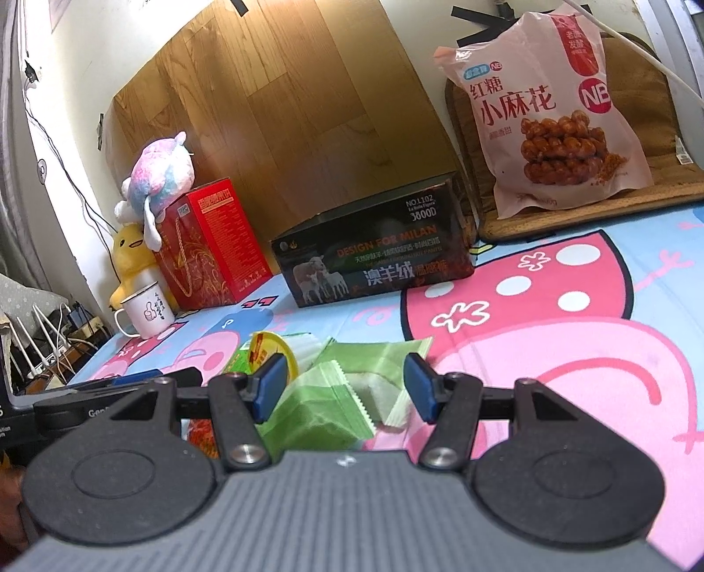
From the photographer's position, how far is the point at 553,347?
0.155 metres

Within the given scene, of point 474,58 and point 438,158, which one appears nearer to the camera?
point 474,58

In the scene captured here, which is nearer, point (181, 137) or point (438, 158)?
point (438, 158)

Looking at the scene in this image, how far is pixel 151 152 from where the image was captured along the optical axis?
1.615 feet

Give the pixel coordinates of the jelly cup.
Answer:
(270, 352)

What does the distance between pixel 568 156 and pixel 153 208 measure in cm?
62.3

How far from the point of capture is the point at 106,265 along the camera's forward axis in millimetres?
779

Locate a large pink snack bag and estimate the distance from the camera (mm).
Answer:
(549, 115), 275 mm

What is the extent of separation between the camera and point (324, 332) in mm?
297

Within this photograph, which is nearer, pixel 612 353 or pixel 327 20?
pixel 612 353

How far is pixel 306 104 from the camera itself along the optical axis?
0.450 meters

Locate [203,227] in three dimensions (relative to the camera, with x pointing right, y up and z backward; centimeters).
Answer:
(-22.1, 8.5, -47.9)

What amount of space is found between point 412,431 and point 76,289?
40.35 inches

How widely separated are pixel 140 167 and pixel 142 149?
0.187m

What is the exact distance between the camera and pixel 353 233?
0.309 metres

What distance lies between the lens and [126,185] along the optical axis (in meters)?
0.574

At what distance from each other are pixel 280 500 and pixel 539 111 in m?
0.399

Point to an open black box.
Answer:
(374, 260)

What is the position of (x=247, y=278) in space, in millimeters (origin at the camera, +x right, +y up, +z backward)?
(-162, 6, -543)

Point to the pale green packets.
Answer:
[325,404]

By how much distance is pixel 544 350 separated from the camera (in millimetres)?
157
